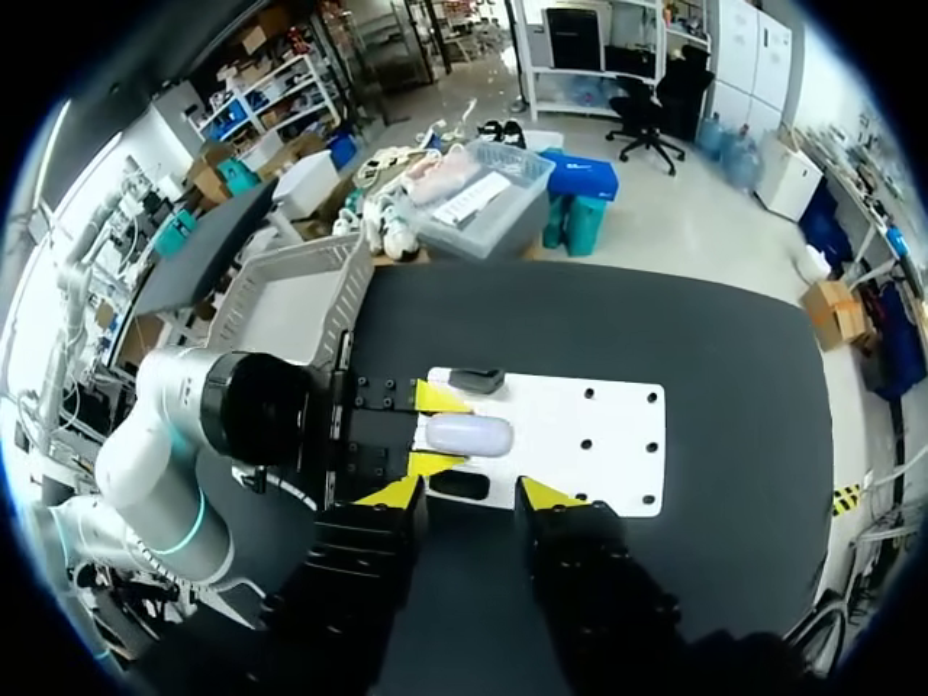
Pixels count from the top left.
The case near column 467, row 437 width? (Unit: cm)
Roughly 2.2cm

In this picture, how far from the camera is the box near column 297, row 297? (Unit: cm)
Roughly 53.1cm

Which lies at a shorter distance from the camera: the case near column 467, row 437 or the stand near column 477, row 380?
The case

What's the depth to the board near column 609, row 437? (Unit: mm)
Roughly 315mm

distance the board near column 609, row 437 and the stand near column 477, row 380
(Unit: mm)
Roughly 166mm

